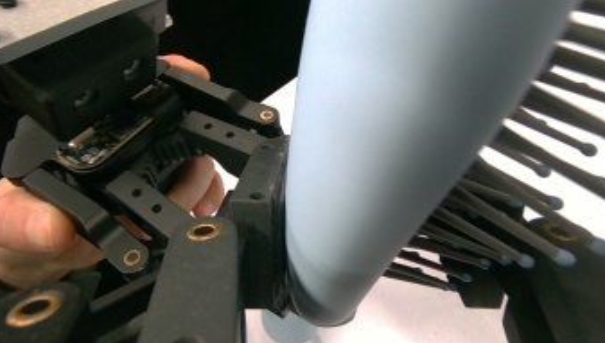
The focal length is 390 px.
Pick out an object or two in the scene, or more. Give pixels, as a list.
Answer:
- dark bristles (578,123)

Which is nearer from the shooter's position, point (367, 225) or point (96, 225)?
point (367, 225)

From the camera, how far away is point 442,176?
0.051 metres

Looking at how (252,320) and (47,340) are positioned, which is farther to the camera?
(252,320)

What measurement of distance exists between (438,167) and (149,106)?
13.2cm

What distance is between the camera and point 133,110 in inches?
6.03

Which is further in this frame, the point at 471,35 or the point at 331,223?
the point at 331,223

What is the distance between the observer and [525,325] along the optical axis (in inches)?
2.55

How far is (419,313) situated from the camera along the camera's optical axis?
0.201 meters

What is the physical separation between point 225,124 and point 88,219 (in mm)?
57

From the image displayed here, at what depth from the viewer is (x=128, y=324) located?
6.6 cm

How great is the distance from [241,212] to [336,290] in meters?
0.025

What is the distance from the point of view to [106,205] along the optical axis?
0.142 m

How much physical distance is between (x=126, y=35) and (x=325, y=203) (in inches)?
4.34

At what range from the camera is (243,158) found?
0.491 feet

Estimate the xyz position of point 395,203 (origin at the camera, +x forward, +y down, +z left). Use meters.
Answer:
(0.055, 0.005, -0.013)

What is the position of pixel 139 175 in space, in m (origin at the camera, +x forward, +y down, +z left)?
(0.150, 0.001, 0.061)

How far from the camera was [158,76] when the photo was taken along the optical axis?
168mm
